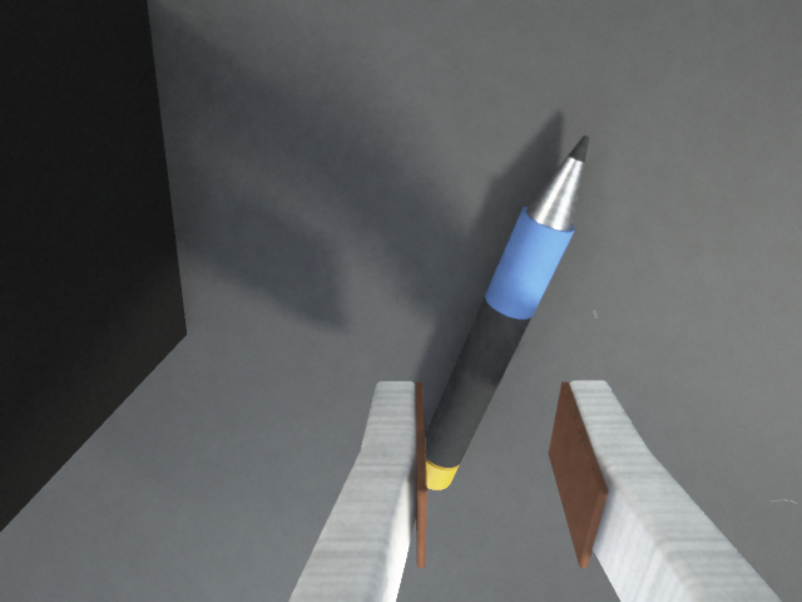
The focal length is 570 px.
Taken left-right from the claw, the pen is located 0.4 centimeters right.
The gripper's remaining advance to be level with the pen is 1.4 centimeters.
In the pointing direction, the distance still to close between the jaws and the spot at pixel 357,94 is 3.3 centimeters.
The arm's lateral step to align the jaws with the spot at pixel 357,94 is 2.6 centimeters left.
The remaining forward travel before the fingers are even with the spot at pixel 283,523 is 2.7 centimeters.
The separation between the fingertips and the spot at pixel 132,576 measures 15.9 centimeters.
